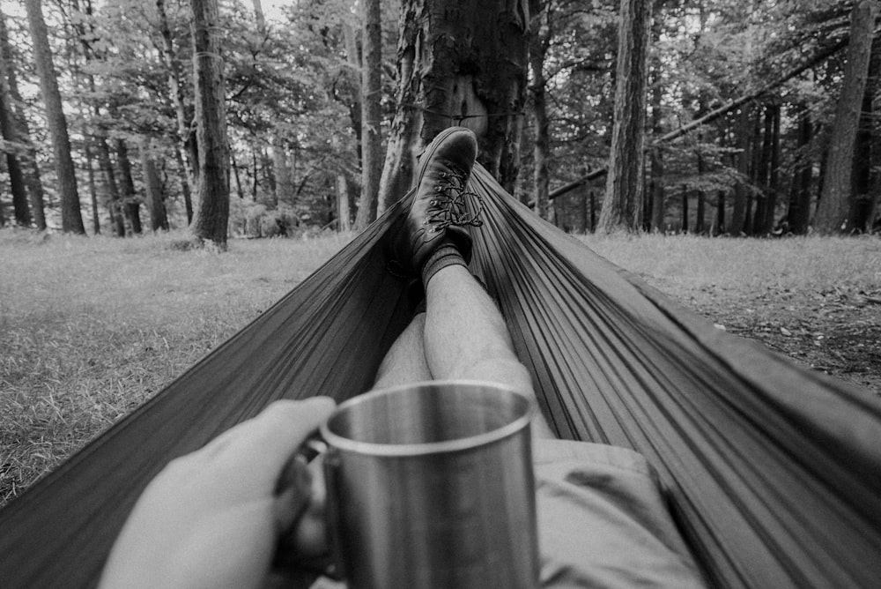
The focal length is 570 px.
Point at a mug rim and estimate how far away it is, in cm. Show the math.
Location: (425, 446)
Edge pixels: (322, 434), (531, 414)
Apparent size = √((531 − 322)² + (434 − 414)²) = 210 px
Physical size ≈ 9.0 cm
Distance from the camera = focal length × physical size / apparent size = 570 × 9.0 / 210 = 24.4 cm
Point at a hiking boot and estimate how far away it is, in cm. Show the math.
Location: (438, 201)
Edge pixels: (415, 275), (462, 127)
Apparent size = √((462 − 415)² + (275 − 127)²) = 155 px
Physical size ≈ 23.5 cm
Distance from the camera = focal length × physical size / apparent size = 570 × 23.5 / 155 = 86.4 cm
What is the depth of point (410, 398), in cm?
29.0
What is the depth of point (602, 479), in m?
0.386
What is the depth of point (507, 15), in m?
1.050
